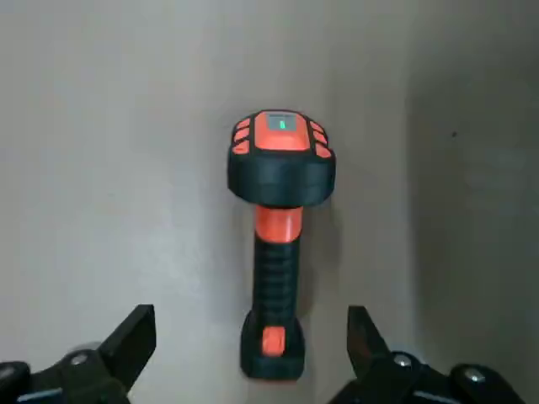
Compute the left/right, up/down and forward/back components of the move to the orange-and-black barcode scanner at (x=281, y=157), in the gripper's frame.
1.4 cm right, then 7.4 cm up, then 3.9 cm forward
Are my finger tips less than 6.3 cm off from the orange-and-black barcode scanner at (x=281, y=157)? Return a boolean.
False
